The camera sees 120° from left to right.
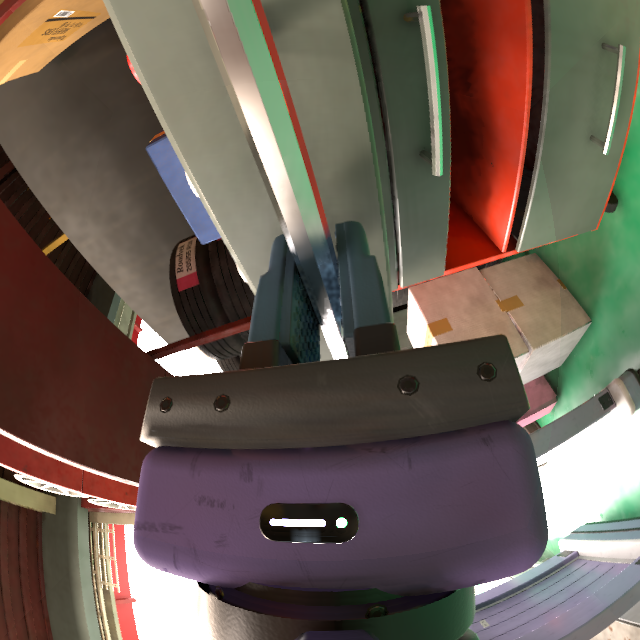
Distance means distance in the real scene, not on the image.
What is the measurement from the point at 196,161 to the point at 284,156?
0.182 ft

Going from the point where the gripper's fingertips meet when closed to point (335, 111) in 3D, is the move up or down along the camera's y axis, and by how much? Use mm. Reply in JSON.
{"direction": "up", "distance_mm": 53}

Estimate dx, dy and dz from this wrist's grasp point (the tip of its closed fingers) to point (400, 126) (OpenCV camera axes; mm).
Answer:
(94, -208, 180)

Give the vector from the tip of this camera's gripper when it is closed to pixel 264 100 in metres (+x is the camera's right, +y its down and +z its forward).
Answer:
(-0.015, -0.023, -0.074)

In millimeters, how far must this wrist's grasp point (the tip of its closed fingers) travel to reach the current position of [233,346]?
1209

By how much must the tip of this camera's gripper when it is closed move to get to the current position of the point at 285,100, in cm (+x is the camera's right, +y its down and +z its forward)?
(-1.1, -2.5, -7.2)

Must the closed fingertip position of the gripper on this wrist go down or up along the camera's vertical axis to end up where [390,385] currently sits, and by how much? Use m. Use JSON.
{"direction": "down", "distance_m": 0.039}

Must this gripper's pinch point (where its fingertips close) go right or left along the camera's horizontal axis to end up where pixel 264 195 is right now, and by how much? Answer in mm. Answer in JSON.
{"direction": "left", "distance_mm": 26}

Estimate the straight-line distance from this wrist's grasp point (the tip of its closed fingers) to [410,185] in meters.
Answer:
0.32

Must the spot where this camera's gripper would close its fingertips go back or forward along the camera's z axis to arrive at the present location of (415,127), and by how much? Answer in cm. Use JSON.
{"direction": "forward", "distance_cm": 18.3}

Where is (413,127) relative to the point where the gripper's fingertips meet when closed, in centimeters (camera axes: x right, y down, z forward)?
(11.2, -21.0, 18.3)

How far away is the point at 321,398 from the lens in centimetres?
6.5

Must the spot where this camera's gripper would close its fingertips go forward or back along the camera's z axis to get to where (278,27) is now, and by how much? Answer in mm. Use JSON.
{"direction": "back", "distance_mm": 61}

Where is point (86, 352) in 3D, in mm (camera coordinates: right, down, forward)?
(-720, 100, 752)

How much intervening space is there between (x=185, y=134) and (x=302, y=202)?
5.9 centimetres

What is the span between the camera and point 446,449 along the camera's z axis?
51 millimetres

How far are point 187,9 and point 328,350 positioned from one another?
209 mm

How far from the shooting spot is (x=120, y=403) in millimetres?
841

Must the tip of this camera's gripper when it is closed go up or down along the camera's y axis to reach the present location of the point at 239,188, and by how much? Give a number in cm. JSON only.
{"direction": "up", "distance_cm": 2.8}

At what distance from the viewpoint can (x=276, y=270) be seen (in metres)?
0.10
